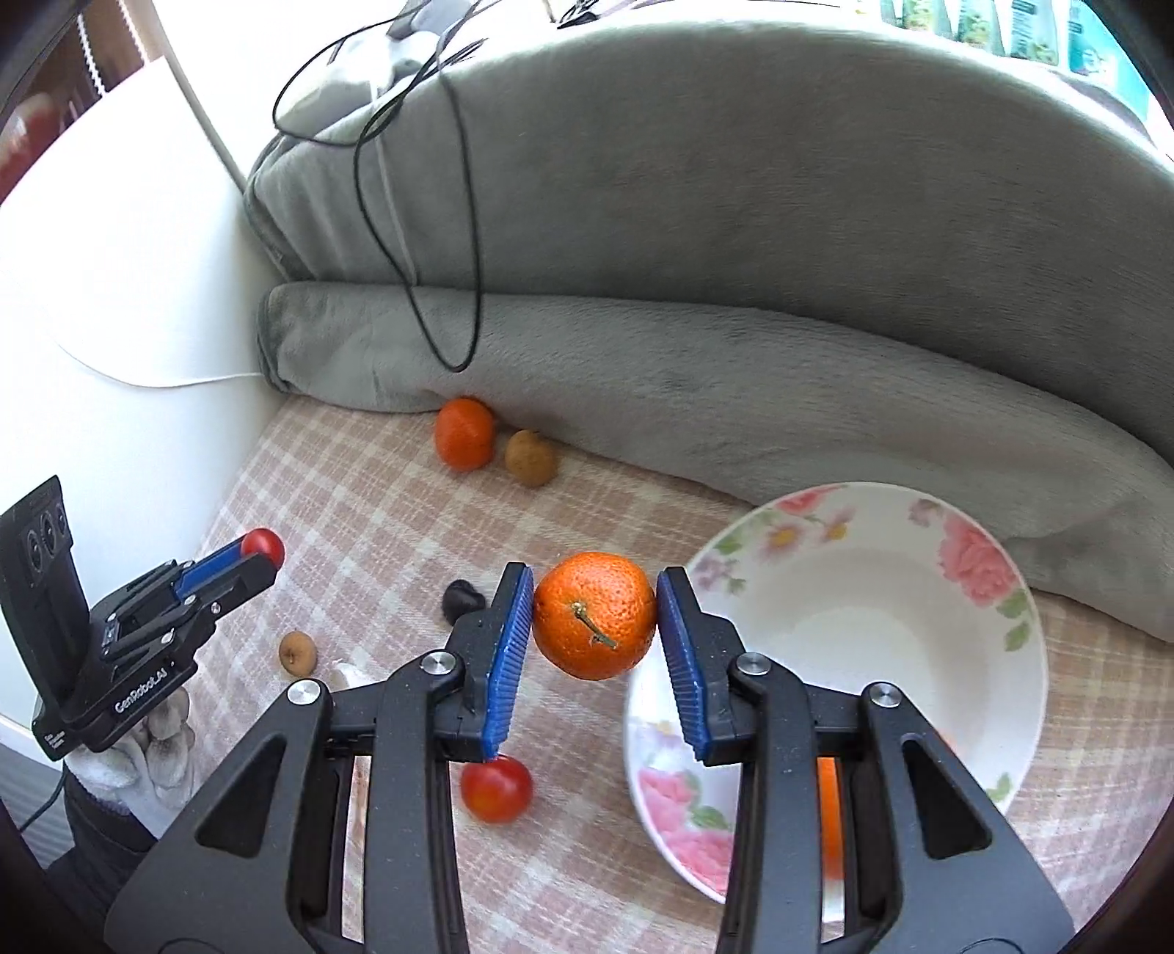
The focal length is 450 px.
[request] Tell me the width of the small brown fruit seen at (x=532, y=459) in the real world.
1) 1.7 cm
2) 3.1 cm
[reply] 2
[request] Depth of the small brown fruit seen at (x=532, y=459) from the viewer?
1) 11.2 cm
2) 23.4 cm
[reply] 2
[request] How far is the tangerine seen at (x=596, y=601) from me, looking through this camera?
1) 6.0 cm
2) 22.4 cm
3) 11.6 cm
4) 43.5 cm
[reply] 3
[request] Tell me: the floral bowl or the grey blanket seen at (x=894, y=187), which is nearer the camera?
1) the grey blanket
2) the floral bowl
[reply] 1
